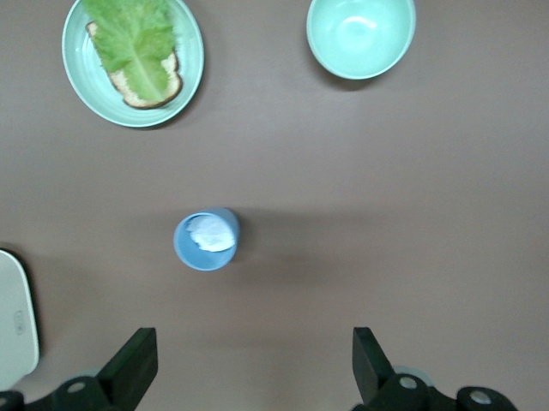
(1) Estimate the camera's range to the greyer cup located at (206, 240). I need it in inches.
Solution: 19.2 in.
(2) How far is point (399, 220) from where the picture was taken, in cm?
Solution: 51.9 cm.
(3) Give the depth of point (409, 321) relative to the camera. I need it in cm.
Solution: 55.1 cm.
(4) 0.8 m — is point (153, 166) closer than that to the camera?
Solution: Yes.
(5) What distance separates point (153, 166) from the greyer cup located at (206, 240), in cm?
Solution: 14.4 cm.
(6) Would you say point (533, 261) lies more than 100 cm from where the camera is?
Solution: No.
